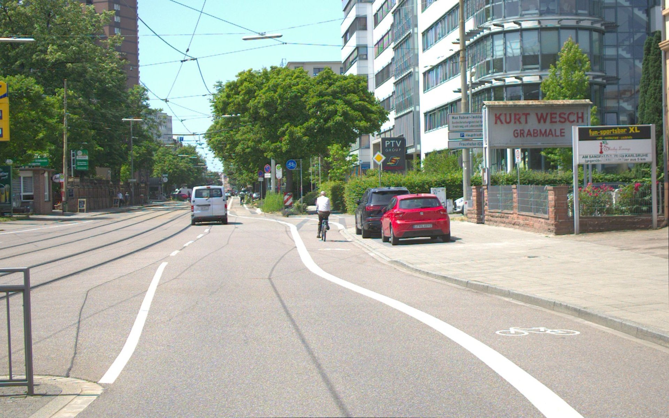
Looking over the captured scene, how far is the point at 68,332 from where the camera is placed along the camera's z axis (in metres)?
12.8

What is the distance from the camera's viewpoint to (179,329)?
1292cm

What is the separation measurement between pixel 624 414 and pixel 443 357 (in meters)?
2.86

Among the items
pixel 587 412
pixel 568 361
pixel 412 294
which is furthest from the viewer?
pixel 412 294

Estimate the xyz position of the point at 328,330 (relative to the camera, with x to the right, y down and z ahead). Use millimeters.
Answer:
(-38, 1343, 12870)

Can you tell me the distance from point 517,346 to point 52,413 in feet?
16.6

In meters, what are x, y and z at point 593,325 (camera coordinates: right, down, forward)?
(2.90, 1.33, 13.23)

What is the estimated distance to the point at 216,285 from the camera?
62.7 feet

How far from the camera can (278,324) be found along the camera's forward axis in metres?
13.4

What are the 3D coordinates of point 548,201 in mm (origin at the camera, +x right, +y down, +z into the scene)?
(6268, -86, 34662)

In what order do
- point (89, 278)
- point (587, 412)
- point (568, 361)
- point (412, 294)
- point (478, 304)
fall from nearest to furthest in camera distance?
1. point (587, 412)
2. point (568, 361)
3. point (478, 304)
4. point (412, 294)
5. point (89, 278)

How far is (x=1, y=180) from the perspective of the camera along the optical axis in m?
76.9

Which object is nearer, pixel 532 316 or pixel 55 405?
pixel 55 405

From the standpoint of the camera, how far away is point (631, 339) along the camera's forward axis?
12.0 meters

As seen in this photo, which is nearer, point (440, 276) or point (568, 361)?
point (568, 361)

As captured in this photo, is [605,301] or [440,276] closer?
[605,301]

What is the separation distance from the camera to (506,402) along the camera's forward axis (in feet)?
27.7

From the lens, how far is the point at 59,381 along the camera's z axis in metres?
9.33

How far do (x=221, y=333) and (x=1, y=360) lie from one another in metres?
2.60

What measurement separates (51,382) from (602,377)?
4.38 meters

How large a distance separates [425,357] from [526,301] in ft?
20.1

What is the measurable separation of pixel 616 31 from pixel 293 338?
65.1m

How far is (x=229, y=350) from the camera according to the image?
1113 centimetres
